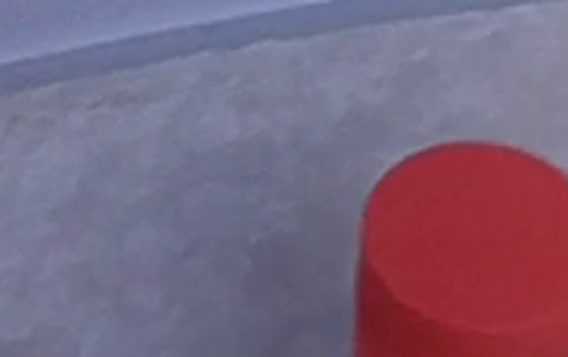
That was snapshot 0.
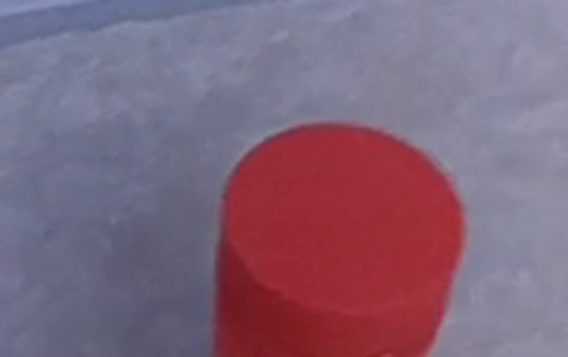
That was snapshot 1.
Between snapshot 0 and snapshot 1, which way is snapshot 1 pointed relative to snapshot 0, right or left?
right
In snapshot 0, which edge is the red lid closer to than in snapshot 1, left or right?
right
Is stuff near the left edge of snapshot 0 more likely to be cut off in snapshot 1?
yes
